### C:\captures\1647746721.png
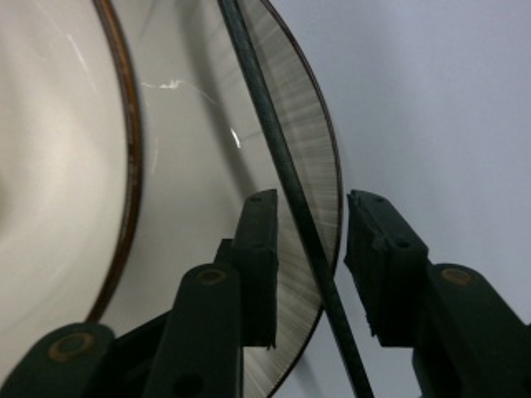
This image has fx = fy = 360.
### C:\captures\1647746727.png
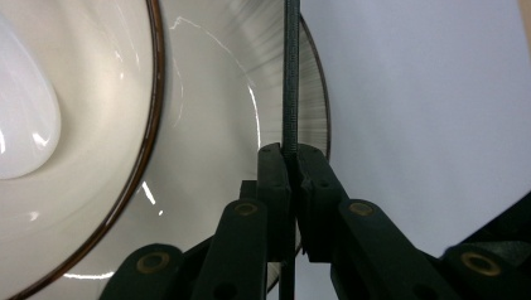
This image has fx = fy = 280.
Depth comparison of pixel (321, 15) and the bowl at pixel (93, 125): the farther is pixel (321, 15).
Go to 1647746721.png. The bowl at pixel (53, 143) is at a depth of ten centimetres.
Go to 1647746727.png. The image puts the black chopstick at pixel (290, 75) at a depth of eight centimetres.
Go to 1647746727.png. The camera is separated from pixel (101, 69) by ten centimetres.
